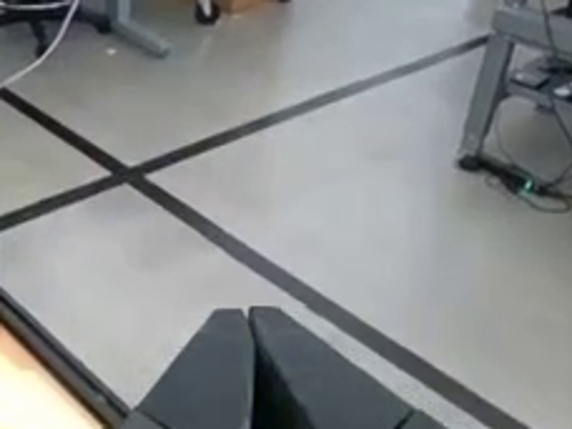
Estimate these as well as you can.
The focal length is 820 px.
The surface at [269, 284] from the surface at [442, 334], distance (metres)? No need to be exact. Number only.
0.5
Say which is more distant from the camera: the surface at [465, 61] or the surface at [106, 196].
surface at [465, 61]
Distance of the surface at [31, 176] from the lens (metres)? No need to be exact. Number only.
2.5
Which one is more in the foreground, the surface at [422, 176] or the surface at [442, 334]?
surface at [442, 334]
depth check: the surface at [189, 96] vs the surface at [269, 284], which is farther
surface at [189, 96]
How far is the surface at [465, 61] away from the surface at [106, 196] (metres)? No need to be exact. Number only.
1.9
